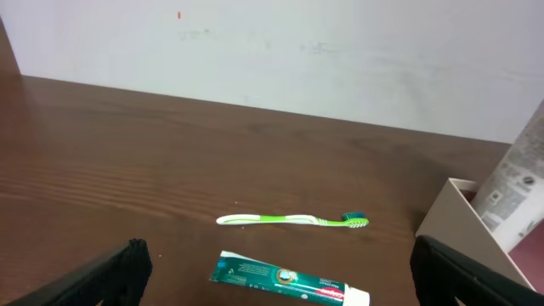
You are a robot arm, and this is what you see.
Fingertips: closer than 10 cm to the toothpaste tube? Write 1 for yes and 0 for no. 0
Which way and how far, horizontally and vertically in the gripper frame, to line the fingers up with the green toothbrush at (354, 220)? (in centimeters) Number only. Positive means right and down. [10, 16]
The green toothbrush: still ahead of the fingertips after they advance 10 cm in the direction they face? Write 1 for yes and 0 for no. 1
